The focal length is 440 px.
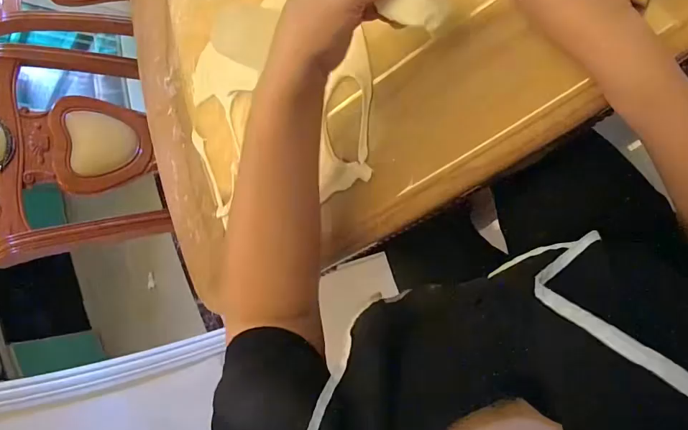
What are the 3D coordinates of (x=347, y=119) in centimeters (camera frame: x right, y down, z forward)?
(0.3, -8.8, 40.2)

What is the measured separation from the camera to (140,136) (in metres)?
0.916

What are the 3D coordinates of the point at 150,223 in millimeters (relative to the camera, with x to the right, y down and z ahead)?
(-328, 26, 699)

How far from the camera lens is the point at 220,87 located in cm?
51.4

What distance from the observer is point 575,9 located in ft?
0.788

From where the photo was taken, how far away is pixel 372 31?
38.4 centimetres

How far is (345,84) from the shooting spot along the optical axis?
40.2 cm

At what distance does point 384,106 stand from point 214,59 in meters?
0.265

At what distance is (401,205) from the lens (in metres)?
0.387

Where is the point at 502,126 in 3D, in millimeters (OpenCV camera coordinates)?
(122, -68, 323)

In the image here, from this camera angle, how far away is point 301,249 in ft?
1.133

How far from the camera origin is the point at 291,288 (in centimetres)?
34.7

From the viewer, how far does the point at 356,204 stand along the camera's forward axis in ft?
1.345
